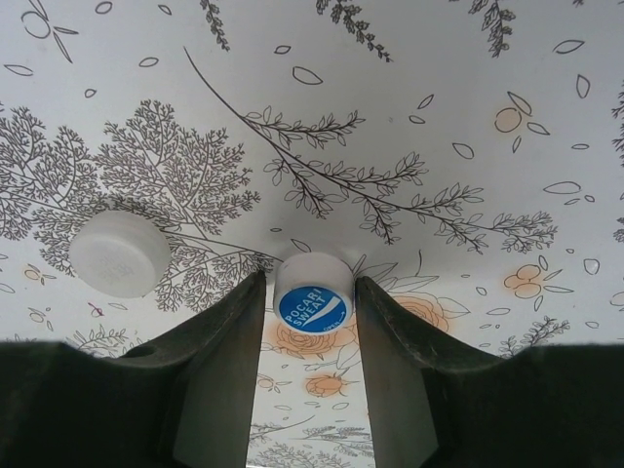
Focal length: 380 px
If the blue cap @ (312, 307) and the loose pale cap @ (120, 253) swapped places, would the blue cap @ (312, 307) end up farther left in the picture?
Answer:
yes
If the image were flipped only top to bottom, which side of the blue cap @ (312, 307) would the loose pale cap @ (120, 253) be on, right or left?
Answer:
left
